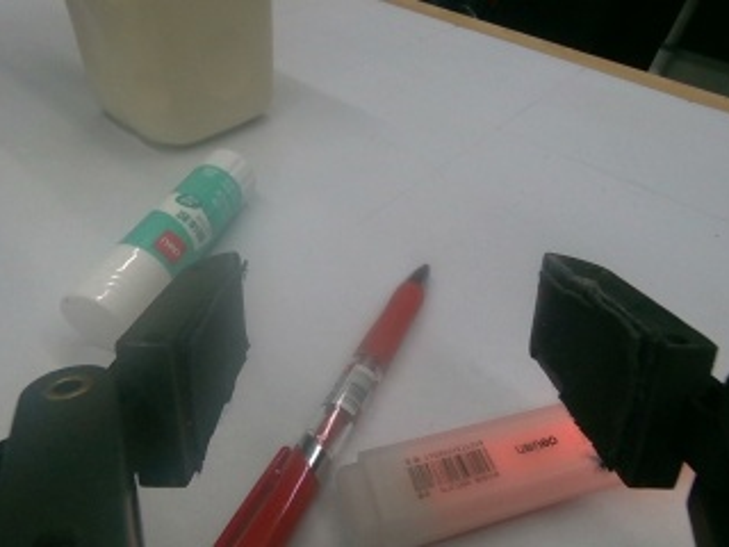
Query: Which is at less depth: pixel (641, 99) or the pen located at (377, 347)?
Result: The pen located at (377, 347)
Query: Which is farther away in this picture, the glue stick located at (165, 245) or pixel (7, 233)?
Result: Pixel (7, 233)
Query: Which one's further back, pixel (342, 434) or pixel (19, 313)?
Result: Pixel (19, 313)
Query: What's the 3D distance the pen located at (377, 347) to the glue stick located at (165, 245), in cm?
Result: Approximately 8.1 cm
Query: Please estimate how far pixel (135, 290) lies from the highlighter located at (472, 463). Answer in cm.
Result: Approximately 11.3 cm
